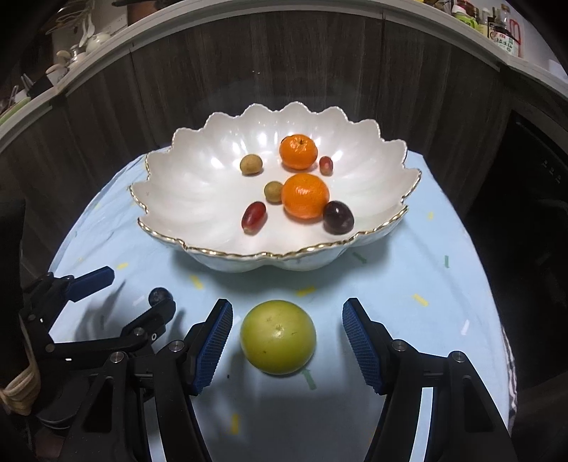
| depth reading for the spot at pixel x=373, y=231 (mm) | 130 |
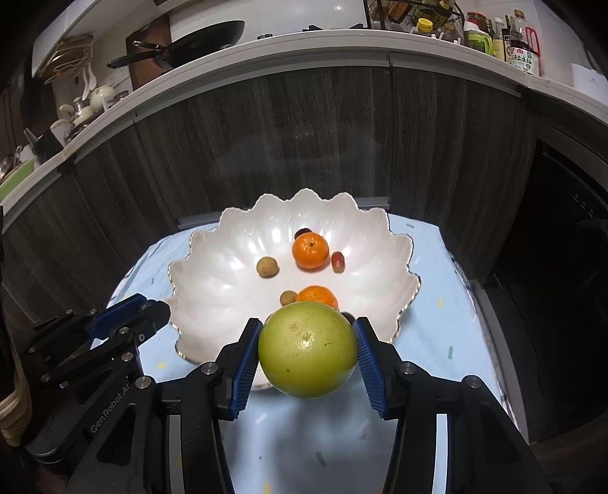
| depth reading for the spot at pixel x=402, y=370 (mm) | 70 |
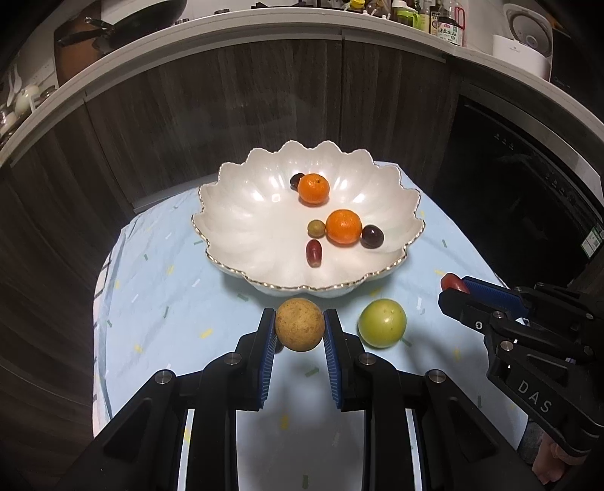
| depth reading for the spot at pixel x=484, y=276 (mm) | 248 |
